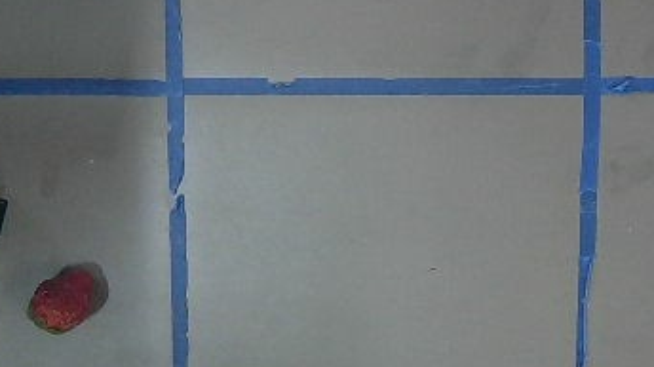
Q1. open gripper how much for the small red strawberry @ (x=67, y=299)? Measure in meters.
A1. That'd be about 0.031 m.

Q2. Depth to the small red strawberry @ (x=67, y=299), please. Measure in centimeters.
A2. Close to 50.5 cm.

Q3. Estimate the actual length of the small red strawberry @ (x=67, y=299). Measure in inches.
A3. Probably 1.8 in.

